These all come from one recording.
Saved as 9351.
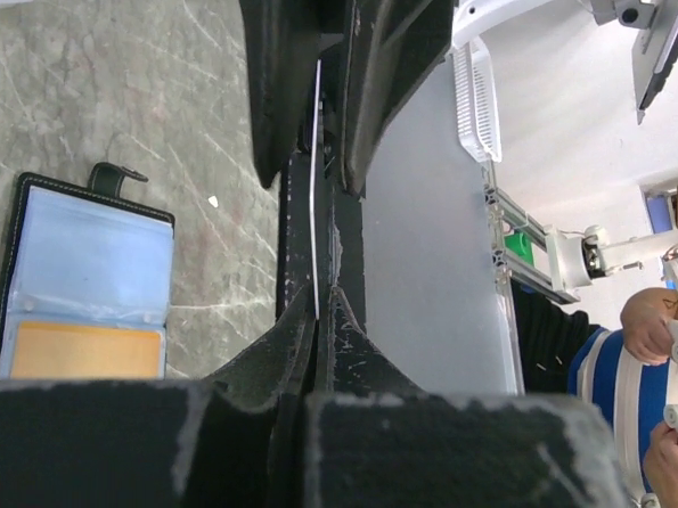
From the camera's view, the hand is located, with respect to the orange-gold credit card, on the right.
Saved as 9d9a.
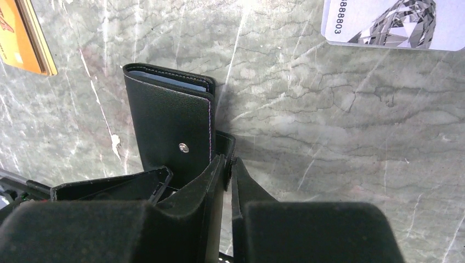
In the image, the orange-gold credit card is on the left.
